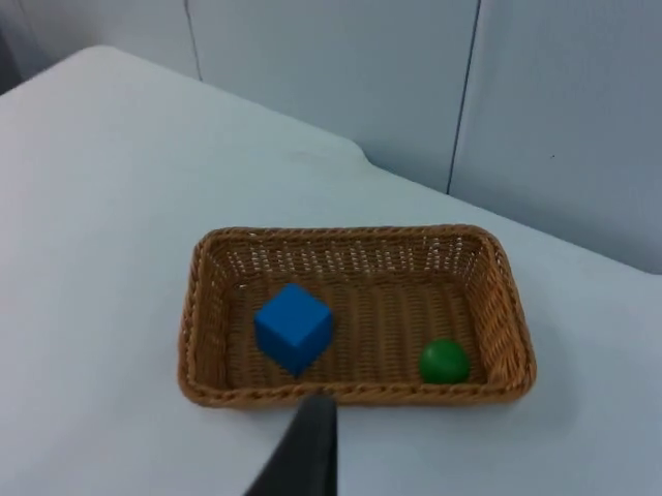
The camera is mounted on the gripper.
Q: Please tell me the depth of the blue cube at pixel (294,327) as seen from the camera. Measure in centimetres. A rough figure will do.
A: Around 53 centimetres
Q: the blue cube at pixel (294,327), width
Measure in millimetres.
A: Around 72 millimetres
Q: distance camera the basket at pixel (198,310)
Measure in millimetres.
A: Around 557 millimetres
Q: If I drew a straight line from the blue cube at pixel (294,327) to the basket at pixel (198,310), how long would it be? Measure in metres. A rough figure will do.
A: Around 0.09 metres
